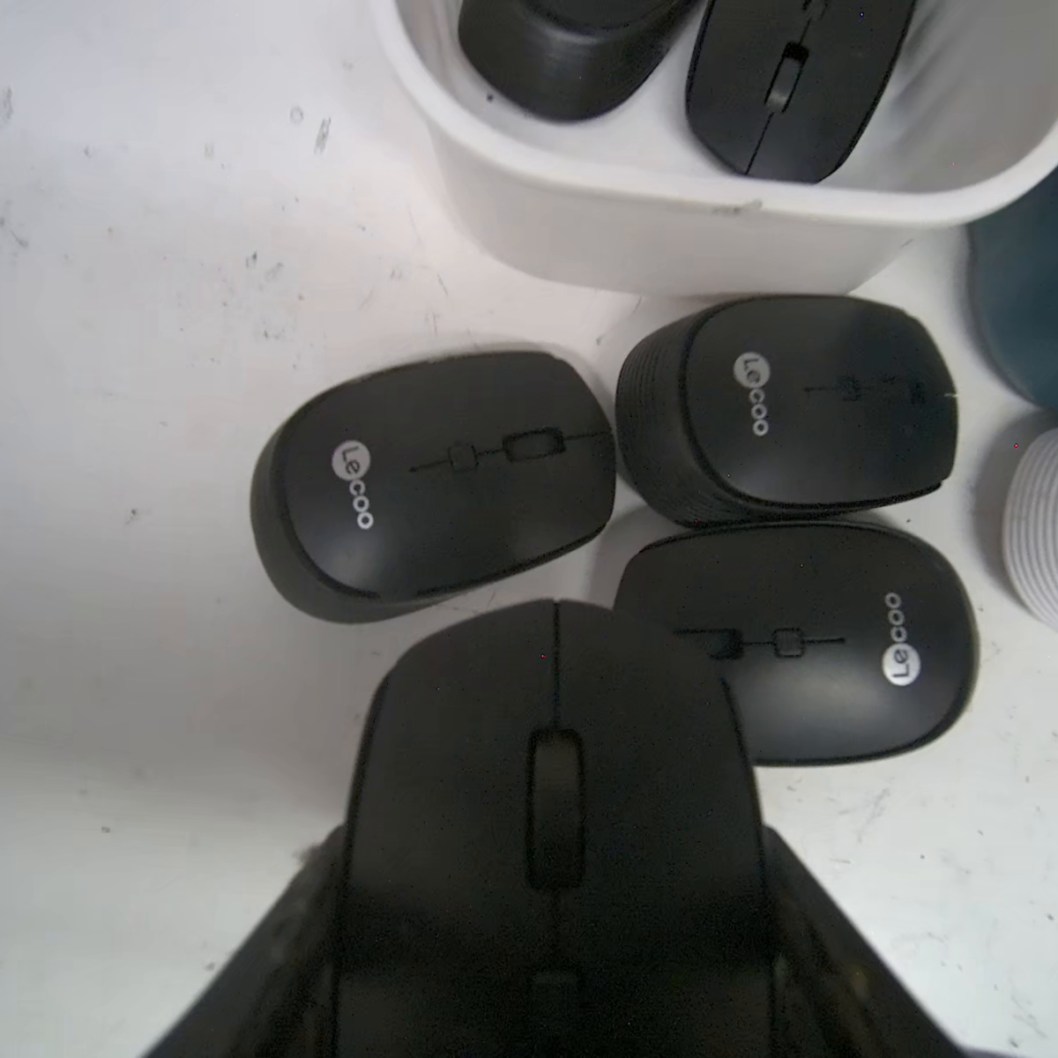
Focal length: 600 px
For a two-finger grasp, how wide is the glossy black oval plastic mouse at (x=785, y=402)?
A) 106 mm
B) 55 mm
B)
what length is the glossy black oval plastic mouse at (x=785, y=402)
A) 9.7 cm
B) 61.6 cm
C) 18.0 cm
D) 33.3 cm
A)
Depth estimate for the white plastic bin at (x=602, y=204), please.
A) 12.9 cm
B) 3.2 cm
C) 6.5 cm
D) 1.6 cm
A)
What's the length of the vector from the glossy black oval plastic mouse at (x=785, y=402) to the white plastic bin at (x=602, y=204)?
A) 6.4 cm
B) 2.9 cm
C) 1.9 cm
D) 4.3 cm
A)
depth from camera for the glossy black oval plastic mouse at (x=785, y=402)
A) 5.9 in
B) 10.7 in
A)
